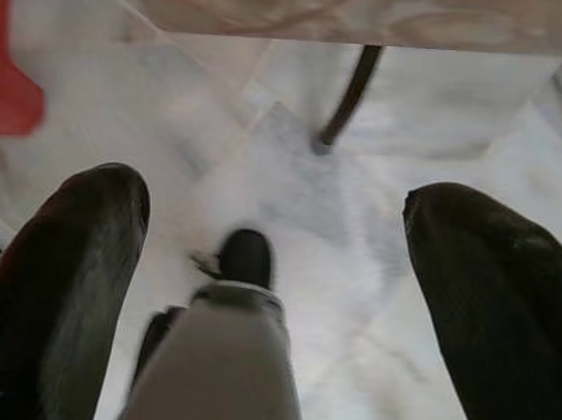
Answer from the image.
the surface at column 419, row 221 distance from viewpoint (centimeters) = 10
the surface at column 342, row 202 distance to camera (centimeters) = 67
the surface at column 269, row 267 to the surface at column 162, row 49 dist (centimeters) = 31
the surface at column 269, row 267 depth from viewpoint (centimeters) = 65
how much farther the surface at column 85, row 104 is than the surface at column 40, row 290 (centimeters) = 56
